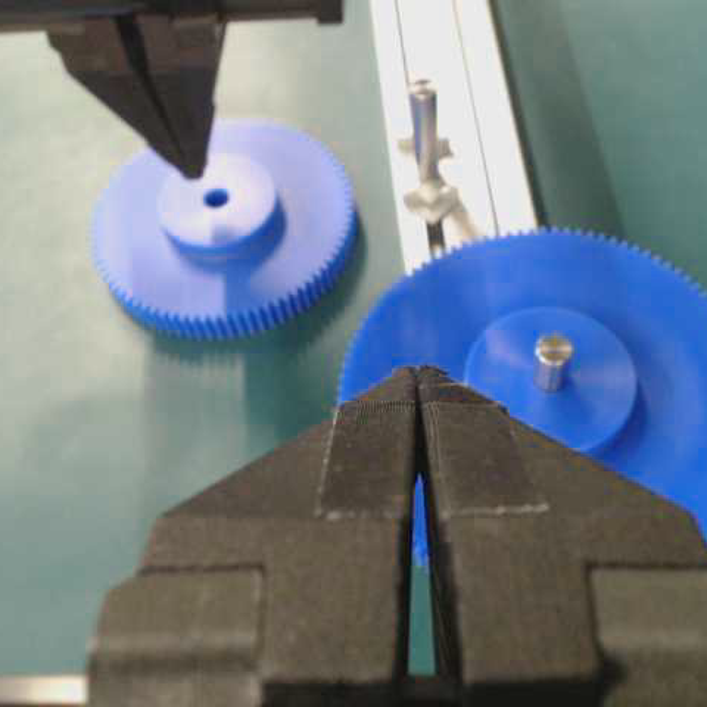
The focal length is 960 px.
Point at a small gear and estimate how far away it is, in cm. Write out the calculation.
Position in the image: (224, 254)
Endpoints: (103, 279), (349, 185)
Apparent span = √((349 − 103)² + (279 − 185)²) = 263 px
Physical span ≈ 12.1 cm
Distance = focal length × physical span ÷ apparent span = 960 × 12.1 ÷ 263 = 44.2 cm
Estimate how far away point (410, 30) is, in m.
0.519
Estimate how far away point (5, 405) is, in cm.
42.6
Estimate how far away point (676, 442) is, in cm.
33.6
